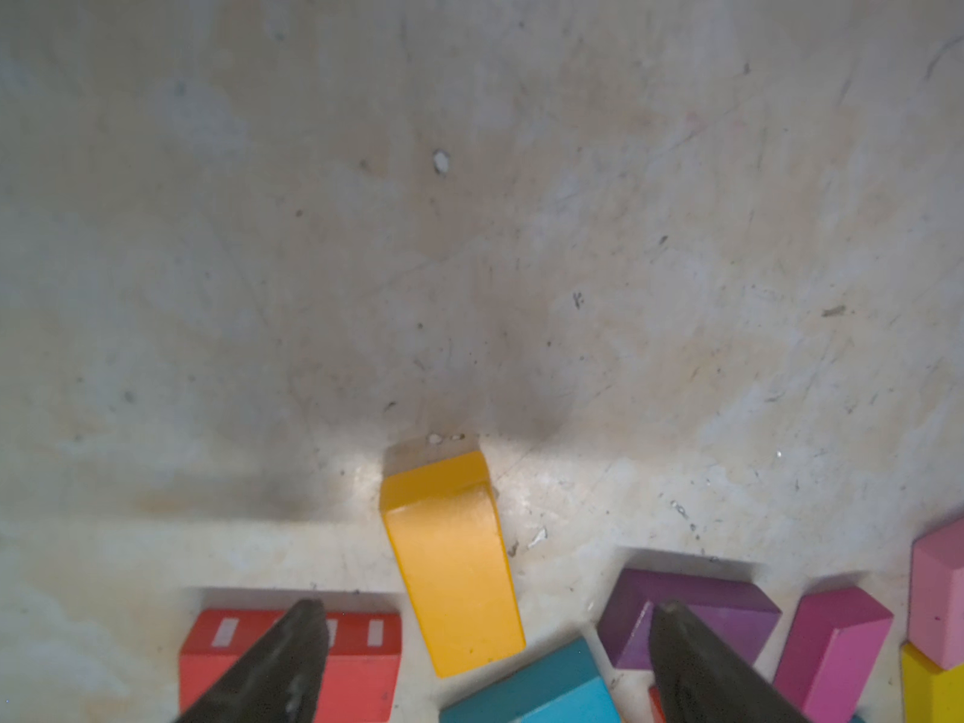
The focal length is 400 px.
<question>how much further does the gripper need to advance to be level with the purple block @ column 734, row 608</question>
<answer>Still 27mm.</answer>
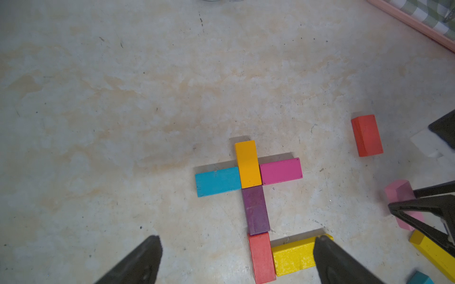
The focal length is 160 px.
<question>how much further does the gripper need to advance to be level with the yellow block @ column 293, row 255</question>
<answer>Still 67mm.</answer>
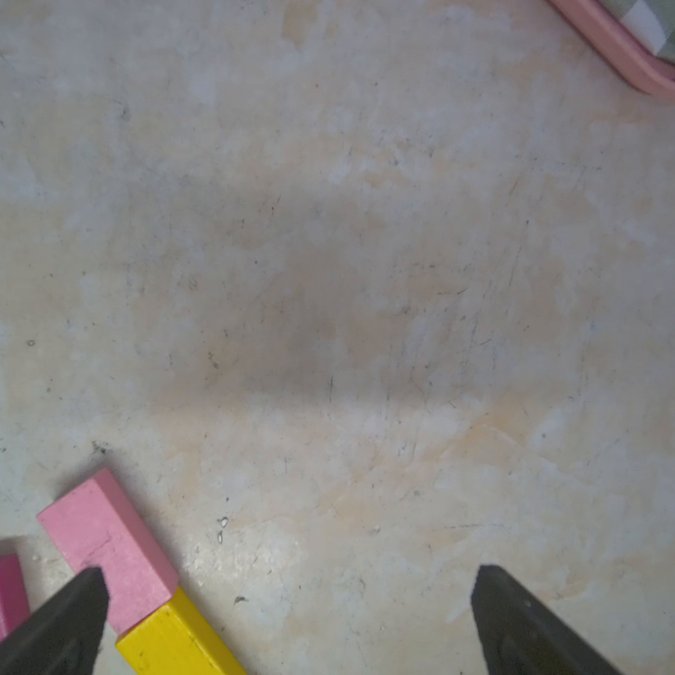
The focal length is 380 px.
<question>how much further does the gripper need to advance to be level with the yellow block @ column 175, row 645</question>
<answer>Still 29mm.</answer>
